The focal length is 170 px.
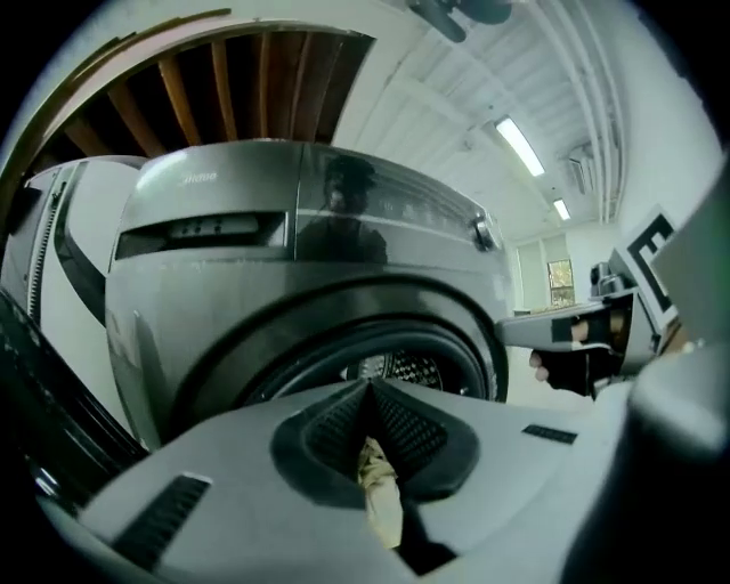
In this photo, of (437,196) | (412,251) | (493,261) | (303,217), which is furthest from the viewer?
(493,261)

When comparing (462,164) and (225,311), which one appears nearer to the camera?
(225,311)

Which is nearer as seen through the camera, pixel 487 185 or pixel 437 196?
pixel 437 196

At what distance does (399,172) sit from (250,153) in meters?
0.16

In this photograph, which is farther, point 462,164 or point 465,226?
point 462,164

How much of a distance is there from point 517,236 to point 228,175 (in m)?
6.38

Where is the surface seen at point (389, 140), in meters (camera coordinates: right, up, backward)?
(0.291, 1.850, -1.640)

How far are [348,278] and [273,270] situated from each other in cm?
5.7

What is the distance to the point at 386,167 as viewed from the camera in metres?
0.17

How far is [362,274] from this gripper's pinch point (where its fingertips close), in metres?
0.08

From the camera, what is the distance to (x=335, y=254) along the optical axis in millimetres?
134

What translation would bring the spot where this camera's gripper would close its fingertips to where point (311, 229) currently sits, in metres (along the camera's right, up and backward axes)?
(-0.050, 0.105, -0.018)

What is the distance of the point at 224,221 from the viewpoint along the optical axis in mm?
105

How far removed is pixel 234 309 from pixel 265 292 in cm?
2.5

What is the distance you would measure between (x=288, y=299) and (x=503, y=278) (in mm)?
329

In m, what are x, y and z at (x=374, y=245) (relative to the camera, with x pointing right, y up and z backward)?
(0.008, 0.044, -0.149)

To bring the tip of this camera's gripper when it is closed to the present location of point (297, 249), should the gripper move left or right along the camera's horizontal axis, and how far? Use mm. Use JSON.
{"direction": "left", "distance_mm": 59}

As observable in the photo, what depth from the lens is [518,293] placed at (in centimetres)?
423.0

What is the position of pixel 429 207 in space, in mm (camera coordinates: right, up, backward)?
(79, 108, -190)

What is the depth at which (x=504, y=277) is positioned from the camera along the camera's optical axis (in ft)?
0.84

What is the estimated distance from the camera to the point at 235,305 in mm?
102

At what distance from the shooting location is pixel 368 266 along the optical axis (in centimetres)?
14.5

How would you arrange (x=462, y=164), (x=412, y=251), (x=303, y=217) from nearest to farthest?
(x=303, y=217) < (x=412, y=251) < (x=462, y=164)

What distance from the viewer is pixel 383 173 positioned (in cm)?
16.7

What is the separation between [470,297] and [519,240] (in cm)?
636.9

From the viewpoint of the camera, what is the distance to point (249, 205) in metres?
0.11
